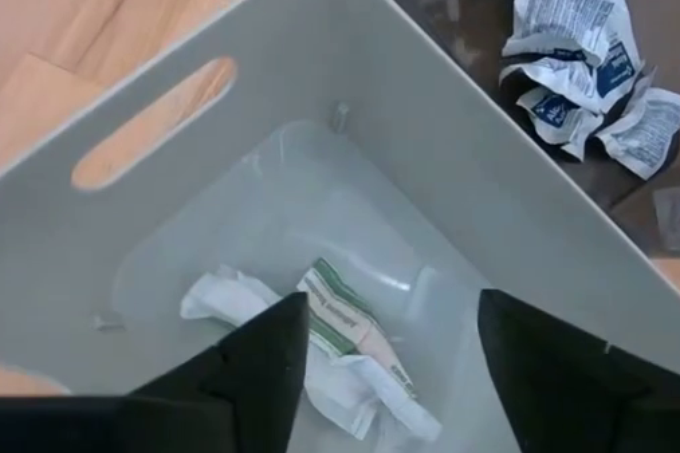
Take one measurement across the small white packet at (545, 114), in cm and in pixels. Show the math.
Real span ≈ 3.9 cm
Edges: (518, 100), (588, 137)
Apparent span = √((588 − 518)² + (137 − 100)²) = 79 px
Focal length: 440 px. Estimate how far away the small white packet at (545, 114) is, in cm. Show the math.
Depth = focal length × real span / apparent span = 440 × 3.9 / 79 = 21.7 cm
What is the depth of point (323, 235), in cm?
18.7
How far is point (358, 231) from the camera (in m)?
0.190
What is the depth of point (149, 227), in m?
0.171
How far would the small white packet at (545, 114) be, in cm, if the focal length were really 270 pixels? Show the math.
Depth = focal length × real span / apparent span = 270 × 3.9 / 79 = 13.3 cm
